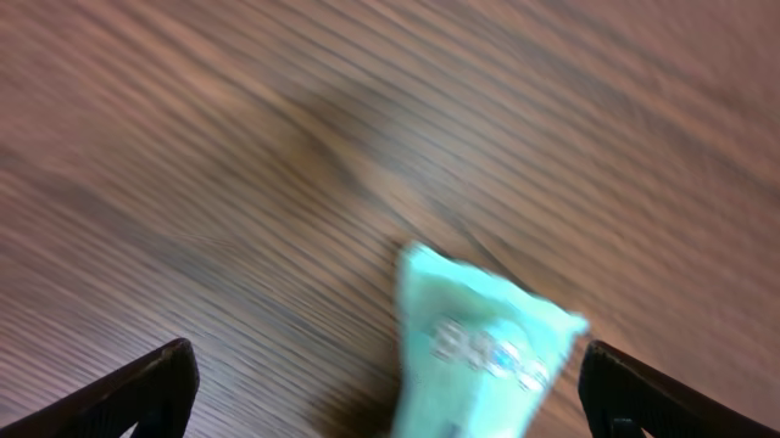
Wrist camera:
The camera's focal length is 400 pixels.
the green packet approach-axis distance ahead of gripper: 6 centimetres
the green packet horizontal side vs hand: Right
